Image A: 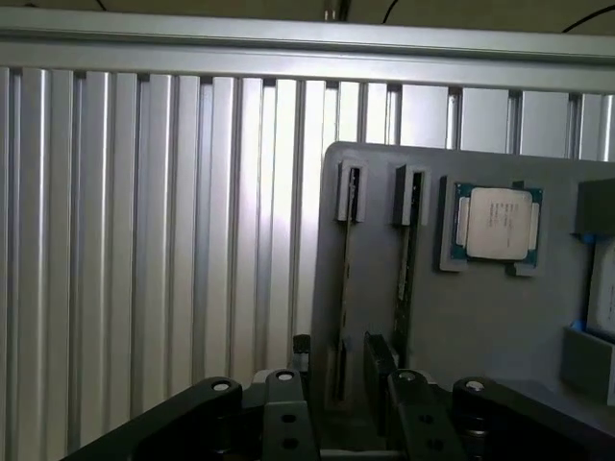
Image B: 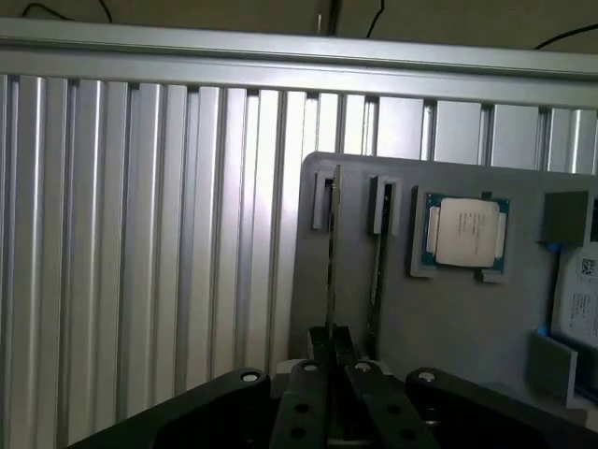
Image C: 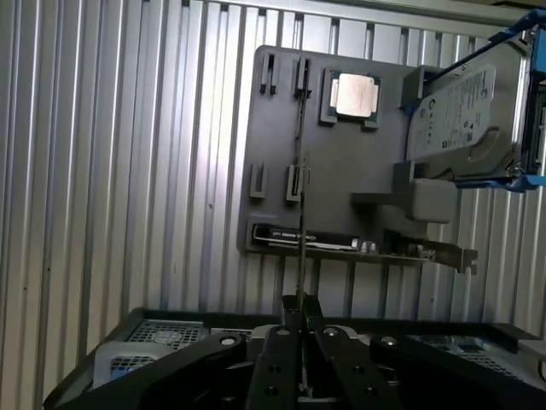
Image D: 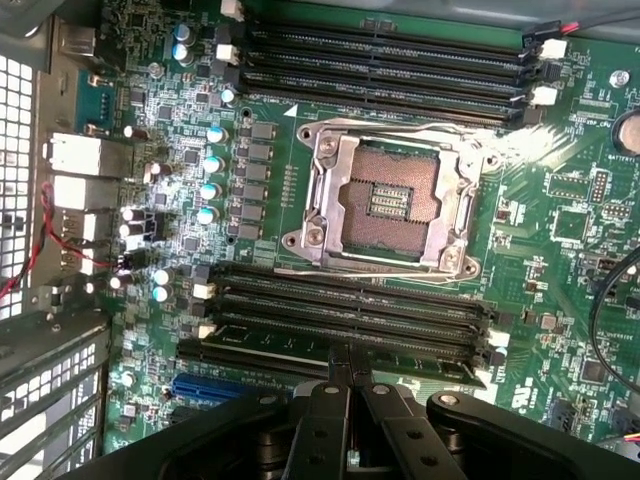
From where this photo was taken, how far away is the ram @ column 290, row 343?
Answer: 19.7 cm.
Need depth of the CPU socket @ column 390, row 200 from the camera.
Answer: Somewhere near 20.0 cm.
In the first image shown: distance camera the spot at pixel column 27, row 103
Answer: Roughly 23.9 cm from the viewpoint.
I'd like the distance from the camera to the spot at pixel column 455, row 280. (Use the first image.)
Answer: I'd estimate 23.8 cm.
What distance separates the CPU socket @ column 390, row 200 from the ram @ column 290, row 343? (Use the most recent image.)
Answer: Around 8.8 cm, point to point.
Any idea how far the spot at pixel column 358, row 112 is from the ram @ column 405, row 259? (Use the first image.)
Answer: I'd say 9.8 cm.
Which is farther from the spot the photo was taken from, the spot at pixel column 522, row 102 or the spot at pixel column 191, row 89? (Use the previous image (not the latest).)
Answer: The spot at pixel column 191, row 89, I'd say.
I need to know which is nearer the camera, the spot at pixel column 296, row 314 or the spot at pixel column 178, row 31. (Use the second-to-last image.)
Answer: The spot at pixel column 296, row 314 is closer to the camera.
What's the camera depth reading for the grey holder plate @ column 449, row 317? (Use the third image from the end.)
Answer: 24.5 cm from the camera.
